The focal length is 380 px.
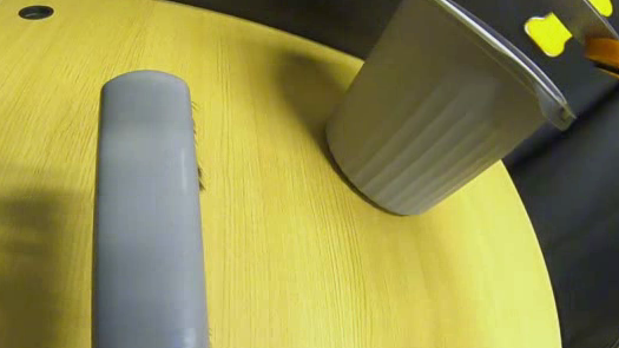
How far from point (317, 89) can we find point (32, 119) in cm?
40.5

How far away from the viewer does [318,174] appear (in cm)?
43.1

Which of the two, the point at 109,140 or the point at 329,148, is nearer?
the point at 109,140

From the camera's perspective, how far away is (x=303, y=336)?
0.287 metres

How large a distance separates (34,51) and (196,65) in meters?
0.214

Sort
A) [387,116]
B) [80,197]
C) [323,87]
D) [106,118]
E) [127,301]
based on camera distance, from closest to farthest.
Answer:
1. [127,301]
2. [106,118]
3. [80,197]
4. [387,116]
5. [323,87]

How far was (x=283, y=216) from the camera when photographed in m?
0.361

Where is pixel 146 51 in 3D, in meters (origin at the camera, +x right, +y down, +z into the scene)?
(-0.201, -0.193, 0.448)

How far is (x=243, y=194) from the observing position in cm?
35.5

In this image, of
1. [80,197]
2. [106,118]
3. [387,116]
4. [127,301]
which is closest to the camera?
[127,301]

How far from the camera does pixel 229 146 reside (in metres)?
0.390

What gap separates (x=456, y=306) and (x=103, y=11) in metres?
0.681

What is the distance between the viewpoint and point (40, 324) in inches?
7.24

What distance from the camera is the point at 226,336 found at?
9.99 inches

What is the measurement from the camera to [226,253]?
30.3 cm

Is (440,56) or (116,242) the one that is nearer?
(116,242)

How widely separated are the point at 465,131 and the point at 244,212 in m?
0.232

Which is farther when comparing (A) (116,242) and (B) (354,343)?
(B) (354,343)

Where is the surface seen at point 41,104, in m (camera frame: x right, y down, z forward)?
(-0.262, -0.090, 0.307)

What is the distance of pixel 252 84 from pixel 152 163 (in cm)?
40.7

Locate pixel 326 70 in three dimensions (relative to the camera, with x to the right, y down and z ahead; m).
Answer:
(0.039, -0.199, 0.636)

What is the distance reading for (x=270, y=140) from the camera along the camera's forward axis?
1.408 feet

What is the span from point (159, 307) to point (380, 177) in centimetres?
35.6
